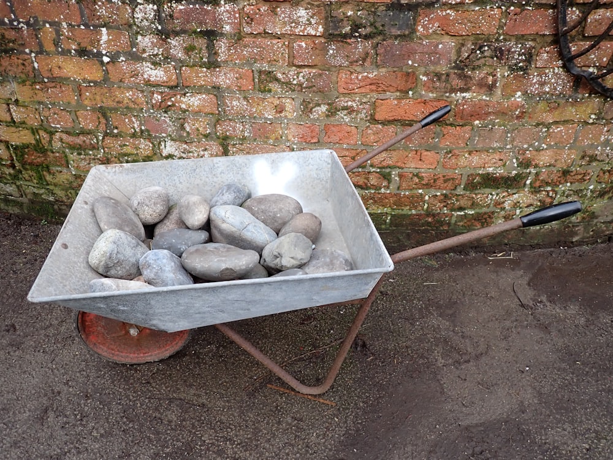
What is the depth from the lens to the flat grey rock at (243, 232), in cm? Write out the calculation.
Edges: (209, 219), (277, 237)
True size across the view ≈ 21.5 cm
Size in the image = √((277 - 209)² + (237 - 219)²) = 70 px
Focal length ≈ 430 px
Depth = focal length · true size / size in the image = 430 · 21.5 / 70 = 132.1 cm
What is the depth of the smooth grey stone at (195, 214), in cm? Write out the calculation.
Edges: (193, 194), (193, 229)
True size across the view ≈ 11.1 cm
Size in the image = 229 - 194 = 35 px
Depth = focal length · true size / size in the image = 430 · 11.1 / 35 = 136.4 cm
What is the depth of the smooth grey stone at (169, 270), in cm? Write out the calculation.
Edges: (142, 275), (190, 276)
True size across the view ≈ 13.1 cm
Size in the image = √((190 - 142)² + (276 - 275)²) = 48 px
Depth = focal length · true size / size in the image = 430 · 13.1 / 48 = 117.4 cm
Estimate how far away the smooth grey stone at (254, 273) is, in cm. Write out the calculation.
Edges: (240, 279), (268, 276)
True size across the view ≈ 8.1 cm
Size in the image = √((268 - 240)² + (279 - 276)²) = 28 px
Depth = focal length · true size / size in the image = 430 · 8.1 / 28 = 124.4 cm
